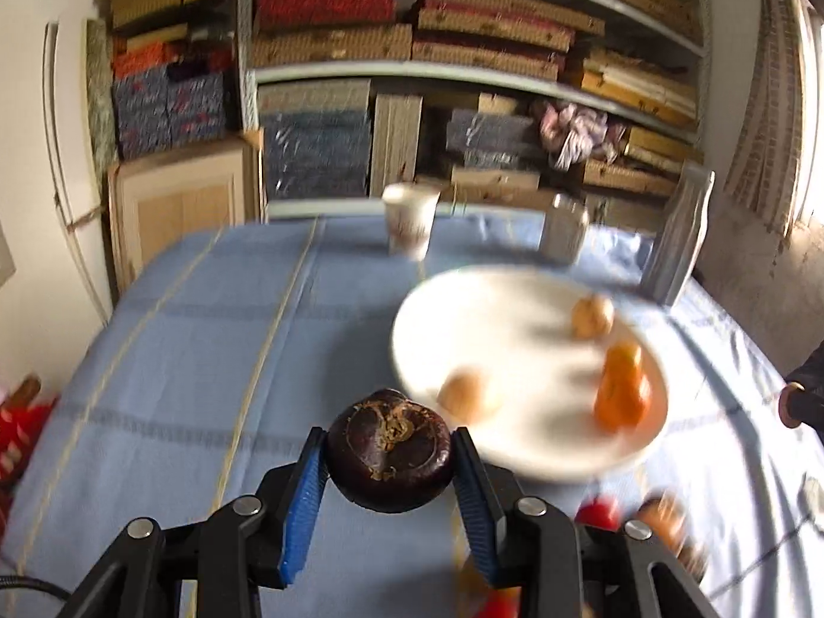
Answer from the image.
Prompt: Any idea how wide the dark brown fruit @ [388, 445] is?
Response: ~39 mm

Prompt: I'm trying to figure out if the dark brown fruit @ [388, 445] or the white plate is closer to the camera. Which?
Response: The dark brown fruit

